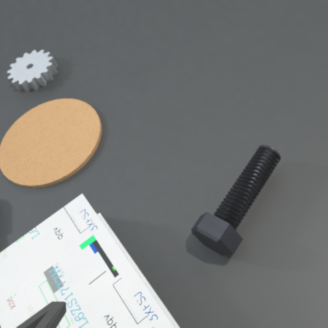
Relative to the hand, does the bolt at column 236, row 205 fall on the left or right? right
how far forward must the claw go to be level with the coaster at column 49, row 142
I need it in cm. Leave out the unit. 22.8
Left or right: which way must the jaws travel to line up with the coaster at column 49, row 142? left
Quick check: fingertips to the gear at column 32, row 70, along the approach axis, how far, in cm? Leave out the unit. 29.2
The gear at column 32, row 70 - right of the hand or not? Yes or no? no
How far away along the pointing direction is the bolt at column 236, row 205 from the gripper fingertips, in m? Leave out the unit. 0.132
